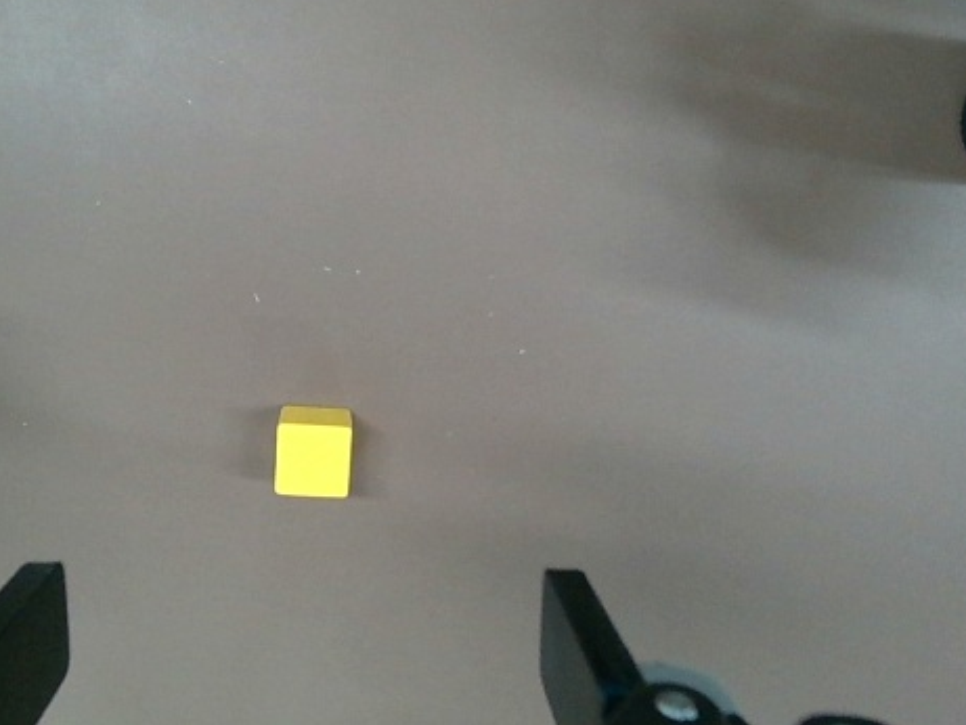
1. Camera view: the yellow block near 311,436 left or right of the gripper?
I'm going with left.
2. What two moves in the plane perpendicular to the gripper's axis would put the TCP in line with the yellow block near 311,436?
Shift 0.9 in left and 3.1 in down.
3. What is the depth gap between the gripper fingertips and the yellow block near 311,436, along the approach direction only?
About 14.6 in along the axis.
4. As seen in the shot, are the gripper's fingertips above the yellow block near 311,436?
No.
